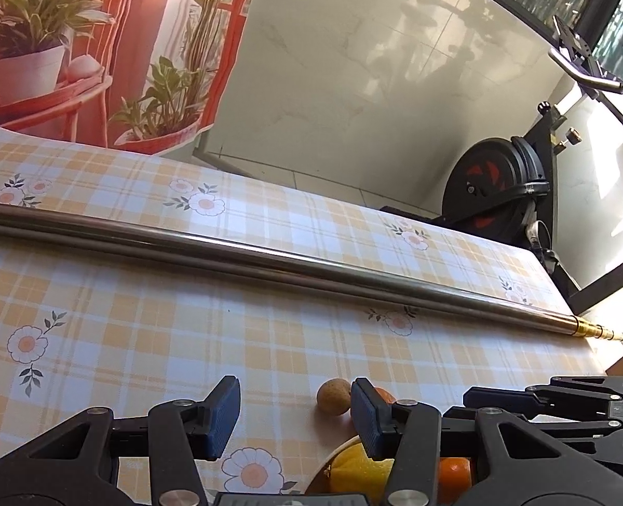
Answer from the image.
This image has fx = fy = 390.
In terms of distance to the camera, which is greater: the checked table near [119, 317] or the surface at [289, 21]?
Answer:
The surface at [289, 21], it's more distant.
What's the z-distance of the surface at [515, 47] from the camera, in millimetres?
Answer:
1251 millimetres from the camera.
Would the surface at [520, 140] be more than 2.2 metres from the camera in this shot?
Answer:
nope
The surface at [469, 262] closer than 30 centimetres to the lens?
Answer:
nope
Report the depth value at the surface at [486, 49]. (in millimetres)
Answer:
Roughly 1255 millimetres from the viewpoint.
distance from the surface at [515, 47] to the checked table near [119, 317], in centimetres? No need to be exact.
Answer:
Close to 164 centimetres.
